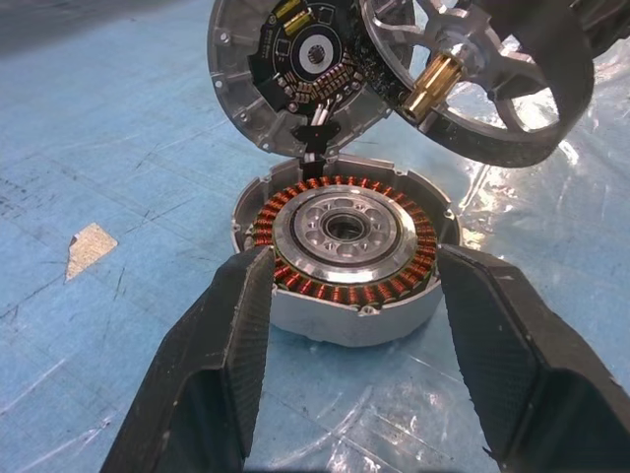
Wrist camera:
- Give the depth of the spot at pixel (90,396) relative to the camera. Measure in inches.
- 5.5 inches
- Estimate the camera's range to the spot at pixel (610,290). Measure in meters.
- 0.184 meters
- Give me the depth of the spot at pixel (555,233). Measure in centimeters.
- 20.9 centimeters
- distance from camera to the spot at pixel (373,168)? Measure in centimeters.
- 18.5 centimeters
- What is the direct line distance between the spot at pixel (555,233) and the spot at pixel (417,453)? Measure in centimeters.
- 14.6 centimeters
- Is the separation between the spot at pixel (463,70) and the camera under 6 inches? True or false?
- true
